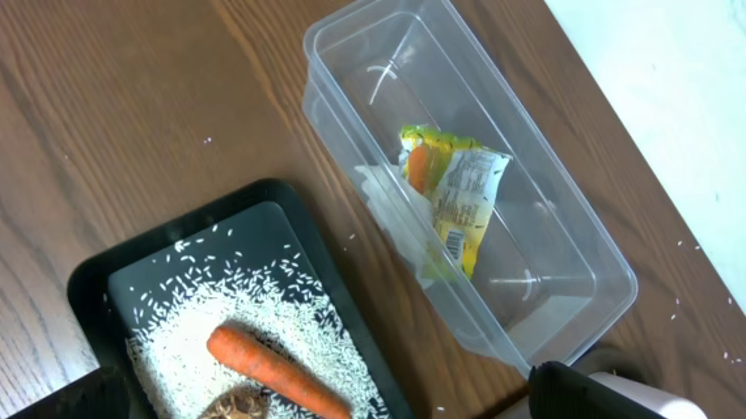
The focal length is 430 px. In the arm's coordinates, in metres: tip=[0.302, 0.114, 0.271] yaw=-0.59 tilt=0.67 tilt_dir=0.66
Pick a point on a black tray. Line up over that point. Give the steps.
Black tray: at (105, 318)
Where the gripper would land: (248, 329)
Error right in the picture ≈ -0.113 m
Error up in the picture ≈ 0.009 m
Picture right, in the arm's axes = (cos(yaw), sin(yaw)) = (cos(-0.59), sin(-0.59)) = (0.831, -0.556)
Picture up, in the arm's axes = (-sin(yaw), cos(yaw)) = (0.556, 0.831)
Move = error right * picture right + error up * picture up = -0.113 * (0.831, -0.556) + 0.009 * (0.556, 0.831) = (-0.089, 0.070) m
Target = tip + move = (0.302, 0.114) + (-0.089, 0.070) = (0.213, 0.184) m
Distance to move = sqrt((-0.089)^2 + 0.070^2) = 0.113 m
Already lined up (within 0.02 m)? 0.113 >= 0.02, so no
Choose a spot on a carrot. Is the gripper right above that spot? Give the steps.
Carrot: at (236, 348)
Where the gripper would land: (248, 329)
Error right in the picture ≈ -0.011 m
Error up in the picture ≈ -0.013 m
Picture right, in the arm's axes = (cos(yaw), sin(yaw)) = (cos(-0.59), sin(-0.59)) = (0.831, -0.556)
Picture up, in the arm's axes = (-sin(yaw), cos(yaw)) = (0.556, 0.831)
Move = error right * picture right + error up * picture up = -0.011 * (0.831, -0.556) + (-0.013) * (0.556, 0.831) = (-0.016, -0.005) m
Target = tip + move = (0.302, 0.114) + (-0.016, -0.005) = (0.286, 0.109) m
Distance to move = sqrt((-0.016)^2 + (-0.005)^2) = 0.017 m
Lined up (within 0.02 m)? 0.017 < 0.02, so yes
